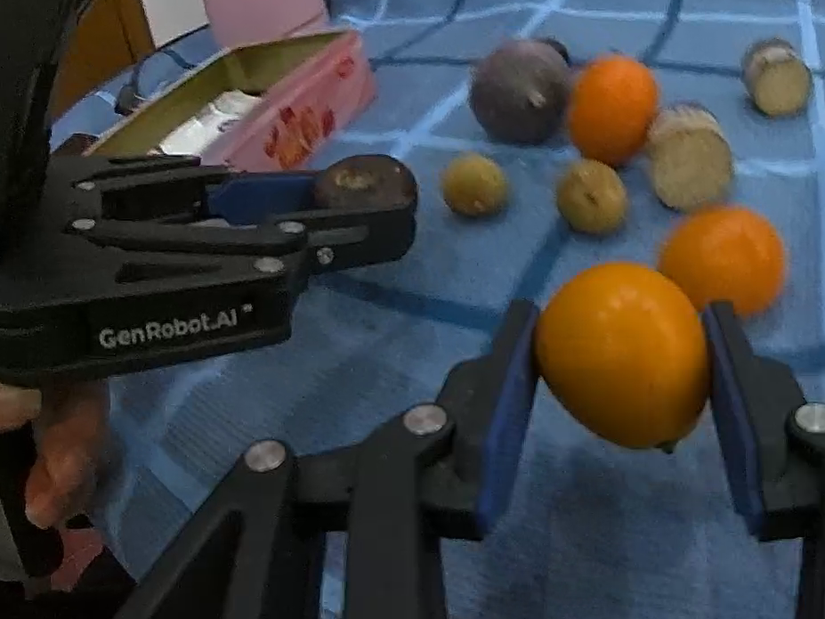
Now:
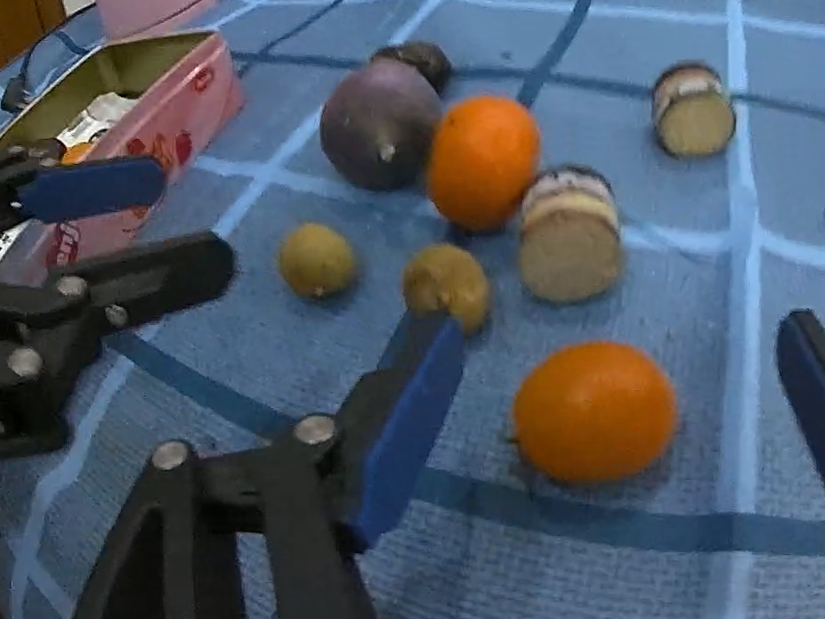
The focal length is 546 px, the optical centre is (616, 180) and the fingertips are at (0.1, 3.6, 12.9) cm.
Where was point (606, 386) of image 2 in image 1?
[734, 233]
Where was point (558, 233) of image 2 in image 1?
[684, 145]
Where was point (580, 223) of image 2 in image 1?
[700, 135]
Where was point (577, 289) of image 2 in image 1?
[698, 194]
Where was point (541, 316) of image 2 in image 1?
[669, 219]
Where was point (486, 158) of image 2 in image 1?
[618, 99]
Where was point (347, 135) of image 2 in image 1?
[498, 90]
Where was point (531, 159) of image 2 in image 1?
[655, 102]
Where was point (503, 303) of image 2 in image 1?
[636, 214]
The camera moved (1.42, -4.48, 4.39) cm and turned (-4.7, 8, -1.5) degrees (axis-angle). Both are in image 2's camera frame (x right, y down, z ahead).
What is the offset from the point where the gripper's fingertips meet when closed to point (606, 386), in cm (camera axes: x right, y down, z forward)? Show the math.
Same point in image 1: (734, 233)
Lens distortion: small
With the camera's turn undone = (734, 233) rotated by (4.7, -8, 1.5) degrees = (655, 189)
Shift in y = 189 − 386 = -197 px
Pixels from centre = 189 − 180 = 9 px
Depth = (focal length × move down − pixels from centre × move ahead) ÷ shift = (546 × (-4.48) − 9 × 4.39) ÷ (-197) = (-2446.08 − 39.51) ÷ (-197) = -2485.59 ÷ (-197) = 12.6 cm
Right of the camera ≈ -0.2 cm
Down from the camera ≈ 5.0 cm
Offset = (right, down, depth) − fingertips = (-0.2, 5.0, 12.6) − (0.1, 3.6, 12.9) = (-0.3, 1.4, -0.3) cm
Between the fingers? maybe
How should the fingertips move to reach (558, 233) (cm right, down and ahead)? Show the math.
Same point in image 1: (684, 145)
Lens distortion: small
With the camera's turn undone = (684, 145) rotated by (4.7, -8, 1.5) degrees = (609, 101)
Shift in y = 101 − 233 = -132 px
Pixels from centre = 101 − 180 = -79 px
Depth = (focal length × move down − pixels from centre × move ahead) ÷ shift = (546 × (-4.48) − (-79) × 4.39) ÷ (-132) = (-2446.08 − (-346.81)) ÷ (-132) = -2099.27 ÷ (-132) = 15.9 cm
Right of the camera = (x − centre x) × depth ÷ focal length = (558 − 616) × 15.9 ÷ 546 = -1.7 cm
Down from the camera = (y − centre y) × depth ÷ focal length = (233 − 180) × 15.9 ÷ 546 = 1.5 cm
Offset = (right, down, depth) − fingertips = (-1.7, 1.5, 15.9) − (0.1, 3.6, 12.9) = (-1.8, -2.1, 3.0) cm
Between the fingers? no
